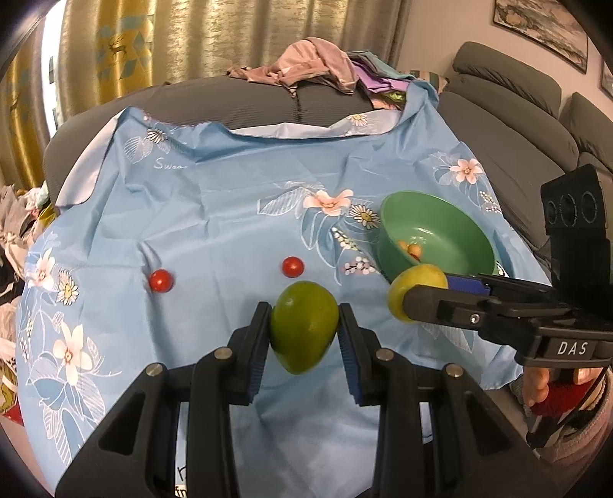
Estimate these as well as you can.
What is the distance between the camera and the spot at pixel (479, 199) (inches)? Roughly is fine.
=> 22 in
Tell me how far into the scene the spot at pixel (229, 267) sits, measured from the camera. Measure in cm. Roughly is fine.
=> 31 cm
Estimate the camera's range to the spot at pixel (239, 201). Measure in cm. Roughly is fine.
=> 39 cm
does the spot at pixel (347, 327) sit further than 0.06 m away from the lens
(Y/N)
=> Y
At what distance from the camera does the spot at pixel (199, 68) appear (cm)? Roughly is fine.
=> 68 cm
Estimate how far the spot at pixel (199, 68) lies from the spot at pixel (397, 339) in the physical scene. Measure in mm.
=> 1103 mm
